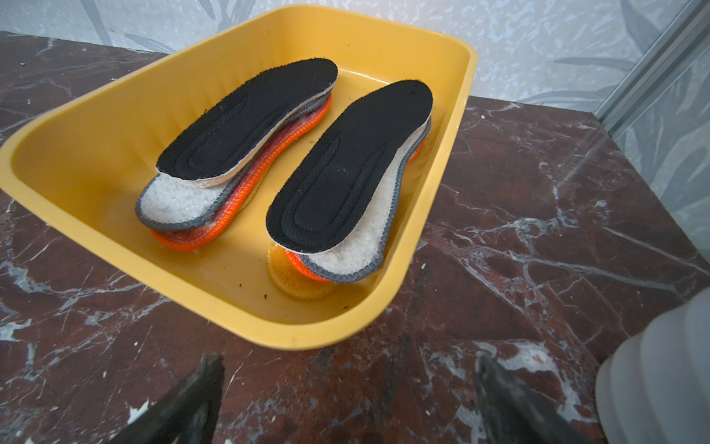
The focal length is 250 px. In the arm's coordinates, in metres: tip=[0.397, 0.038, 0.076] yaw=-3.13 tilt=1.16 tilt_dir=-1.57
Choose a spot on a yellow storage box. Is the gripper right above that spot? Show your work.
Yellow storage box: pixel (97, 115)
Going straight down, the gripper lands at: (342, 394)
Gap right in the image ≈ -0.185 m
Gap up in the image ≈ 0.148 m
Image right, in the arm's axes = (cos(yaw), sin(yaw)) = (cos(-3.13), sin(-3.13)) = (-1.000, -0.012)
Image up, in the arm's axes = (-sin(yaw), cos(yaw)) = (0.012, -1.000)
Move = gap right × image right + gap up × image up = -0.185 × (-1.000, -0.012) + 0.148 × (0.012, -1.000) = (0.187, -0.146) m
Target = tip + move = (0.397, 0.038) + (0.187, -0.146) = (0.584, -0.108) m
Length of the move = √(0.187² + (-0.146)²) = 0.237 m
Lined up (within 0.02 m)? 0.237 ≥ 0.02, so no
